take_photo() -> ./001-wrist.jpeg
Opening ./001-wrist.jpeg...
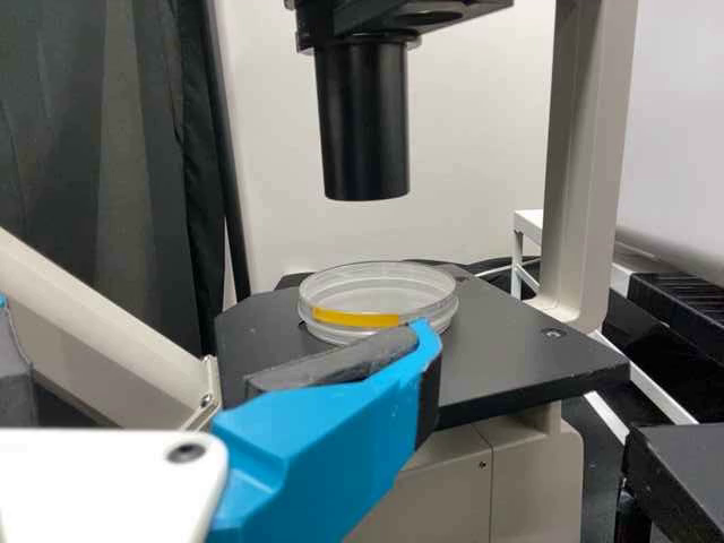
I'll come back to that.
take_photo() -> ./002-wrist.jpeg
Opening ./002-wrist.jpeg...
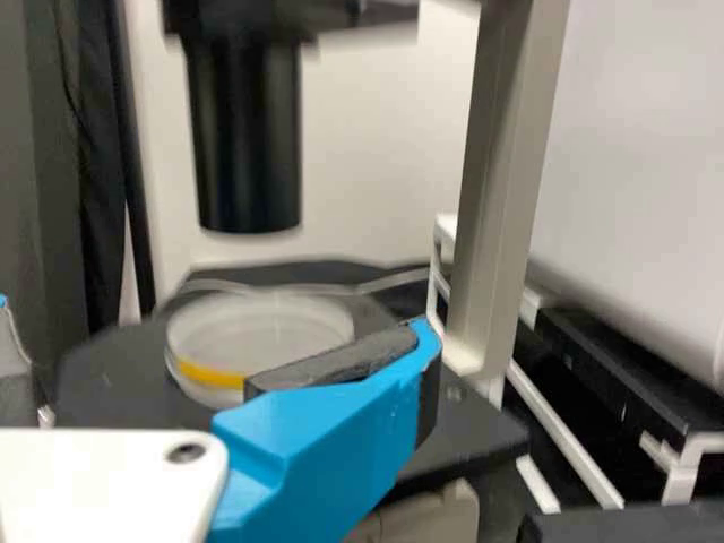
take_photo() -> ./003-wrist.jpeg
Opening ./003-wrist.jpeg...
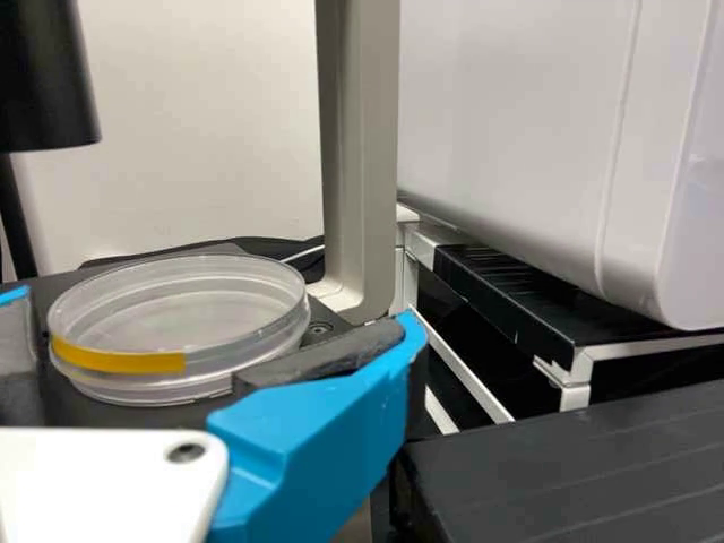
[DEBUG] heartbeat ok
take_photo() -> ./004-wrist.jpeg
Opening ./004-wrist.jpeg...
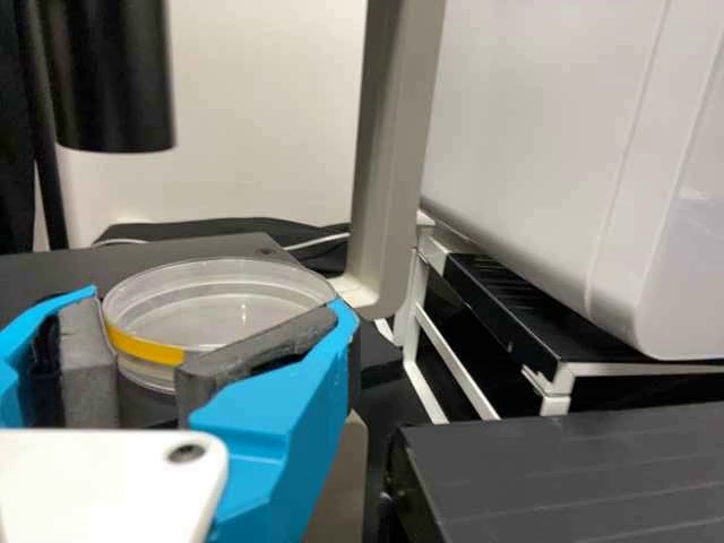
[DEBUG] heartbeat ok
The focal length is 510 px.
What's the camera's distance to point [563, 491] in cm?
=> 17.3 cm.
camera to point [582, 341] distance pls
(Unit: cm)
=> 27.1 cm.
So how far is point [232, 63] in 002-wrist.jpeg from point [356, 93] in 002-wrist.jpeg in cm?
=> 61.0 cm.
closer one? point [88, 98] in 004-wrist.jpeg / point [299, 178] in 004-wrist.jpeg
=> Point [88, 98] in 004-wrist.jpeg.
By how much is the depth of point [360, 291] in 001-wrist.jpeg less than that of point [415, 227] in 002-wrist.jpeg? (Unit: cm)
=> 54.0 cm.
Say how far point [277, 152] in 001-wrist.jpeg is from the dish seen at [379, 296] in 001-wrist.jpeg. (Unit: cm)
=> 66.6 cm.
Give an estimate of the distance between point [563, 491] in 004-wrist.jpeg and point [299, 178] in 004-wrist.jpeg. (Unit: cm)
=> 61.9 cm.
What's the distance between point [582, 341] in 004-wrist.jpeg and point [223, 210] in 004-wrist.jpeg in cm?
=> 56.4 cm.
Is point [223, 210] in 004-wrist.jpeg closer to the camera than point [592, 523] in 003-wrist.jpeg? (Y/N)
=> N.
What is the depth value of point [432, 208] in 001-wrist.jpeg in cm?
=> 86.6 cm.
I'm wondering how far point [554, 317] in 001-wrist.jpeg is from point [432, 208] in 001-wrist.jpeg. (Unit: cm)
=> 58.6 cm.
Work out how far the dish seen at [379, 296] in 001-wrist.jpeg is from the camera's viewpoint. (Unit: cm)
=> 27.4 cm.
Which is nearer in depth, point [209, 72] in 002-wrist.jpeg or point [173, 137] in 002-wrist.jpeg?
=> Point [209, 72] in 002-wrist.jpeg.
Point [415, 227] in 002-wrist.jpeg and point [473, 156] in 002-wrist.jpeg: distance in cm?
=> 56.6 cm.
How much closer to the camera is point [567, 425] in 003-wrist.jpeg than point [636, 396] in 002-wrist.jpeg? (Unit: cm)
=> 9.8 cm.
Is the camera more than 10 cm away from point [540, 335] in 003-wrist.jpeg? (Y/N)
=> Y.
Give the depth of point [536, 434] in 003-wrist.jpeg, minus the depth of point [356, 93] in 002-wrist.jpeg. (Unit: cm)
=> -58.3 cm.
